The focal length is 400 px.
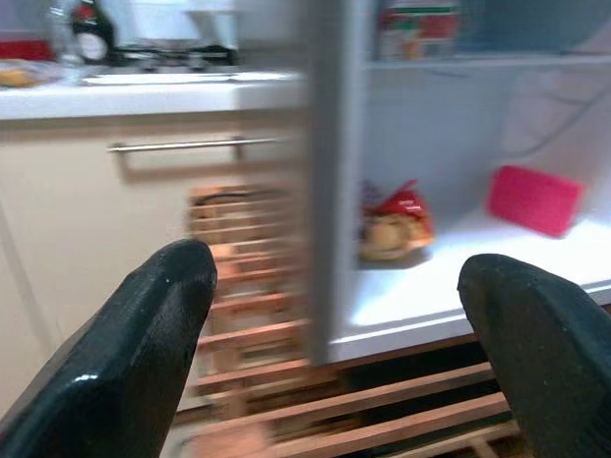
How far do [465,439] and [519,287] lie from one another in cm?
45.9

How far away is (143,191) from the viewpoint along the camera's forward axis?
0.647 m

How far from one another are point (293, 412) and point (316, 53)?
234 mm

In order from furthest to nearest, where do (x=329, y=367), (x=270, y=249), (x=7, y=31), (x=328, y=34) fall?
(x=7, y=31) → (x=270, y=249) → (x=329, y=367) → (x=328, y=34)

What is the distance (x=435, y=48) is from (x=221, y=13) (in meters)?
0.649

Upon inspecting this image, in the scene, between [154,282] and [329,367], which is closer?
[154,282]

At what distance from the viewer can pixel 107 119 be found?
1.927 ft

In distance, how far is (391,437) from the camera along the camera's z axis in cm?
27.1

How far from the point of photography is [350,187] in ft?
0.825

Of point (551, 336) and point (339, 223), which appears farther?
point (339, 223)

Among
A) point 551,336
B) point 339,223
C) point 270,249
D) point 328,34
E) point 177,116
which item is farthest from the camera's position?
point 177,116

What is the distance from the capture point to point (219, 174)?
66.9cm

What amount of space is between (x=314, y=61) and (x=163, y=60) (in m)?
0.617

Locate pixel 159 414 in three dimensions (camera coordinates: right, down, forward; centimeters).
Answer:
(-2.6, 3.3, 7.2)

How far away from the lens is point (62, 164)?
1.962 ft

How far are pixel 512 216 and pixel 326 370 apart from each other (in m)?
0.303

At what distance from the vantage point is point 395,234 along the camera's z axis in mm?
368

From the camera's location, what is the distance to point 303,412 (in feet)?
0.918

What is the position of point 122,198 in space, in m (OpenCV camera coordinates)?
(-0.295, -0.050, 0.643)

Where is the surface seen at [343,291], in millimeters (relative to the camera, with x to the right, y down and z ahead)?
(28, 46, 289)

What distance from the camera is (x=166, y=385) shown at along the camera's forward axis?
0.073 meters

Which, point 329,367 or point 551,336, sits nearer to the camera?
point 551,336

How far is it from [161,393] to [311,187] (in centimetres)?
18.3
